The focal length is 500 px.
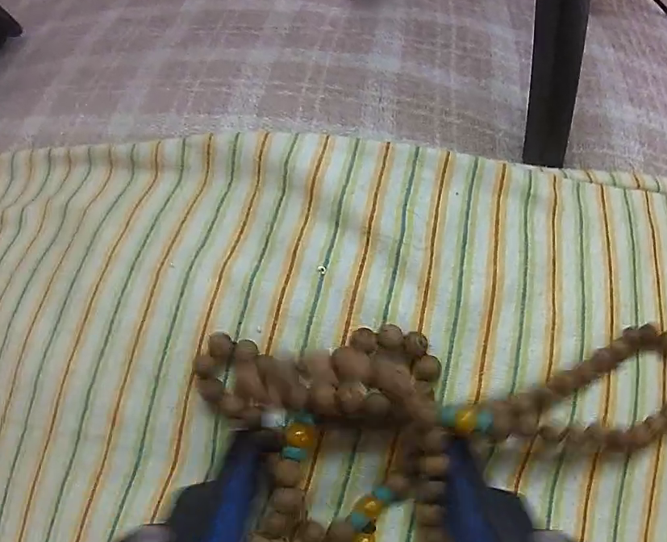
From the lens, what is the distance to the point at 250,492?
0.094 metres

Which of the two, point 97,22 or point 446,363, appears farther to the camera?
point 97,22

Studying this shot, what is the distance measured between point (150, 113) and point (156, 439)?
120 millimetres

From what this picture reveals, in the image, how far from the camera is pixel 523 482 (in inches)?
4.18

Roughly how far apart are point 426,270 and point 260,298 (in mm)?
45

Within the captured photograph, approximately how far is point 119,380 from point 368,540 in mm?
77

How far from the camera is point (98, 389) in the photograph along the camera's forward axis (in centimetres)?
12.3

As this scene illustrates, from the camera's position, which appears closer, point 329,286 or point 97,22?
point 329,286

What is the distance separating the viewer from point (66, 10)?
0.227 metres

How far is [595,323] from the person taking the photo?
0.408 feet

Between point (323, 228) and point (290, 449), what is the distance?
0.203ft

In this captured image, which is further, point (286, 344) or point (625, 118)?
point (625, 118)

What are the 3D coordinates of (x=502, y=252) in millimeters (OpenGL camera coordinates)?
(48, 6, -136)

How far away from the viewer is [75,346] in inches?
5.09

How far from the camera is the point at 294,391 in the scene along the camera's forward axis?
117 millimetres

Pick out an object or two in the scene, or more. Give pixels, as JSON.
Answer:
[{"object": "floppy wooden bead necklace", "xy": [386, 377]}]

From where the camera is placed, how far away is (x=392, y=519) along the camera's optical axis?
0.106 m

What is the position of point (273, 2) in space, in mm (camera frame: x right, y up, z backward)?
(-28, 125, -205)
